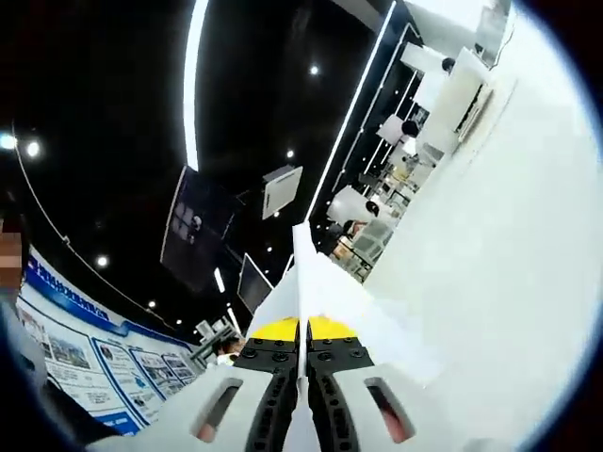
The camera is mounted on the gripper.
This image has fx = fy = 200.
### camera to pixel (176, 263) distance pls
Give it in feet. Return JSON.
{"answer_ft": 2.9}

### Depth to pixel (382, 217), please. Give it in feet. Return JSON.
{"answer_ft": 9.9}

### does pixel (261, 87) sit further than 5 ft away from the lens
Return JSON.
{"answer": true}

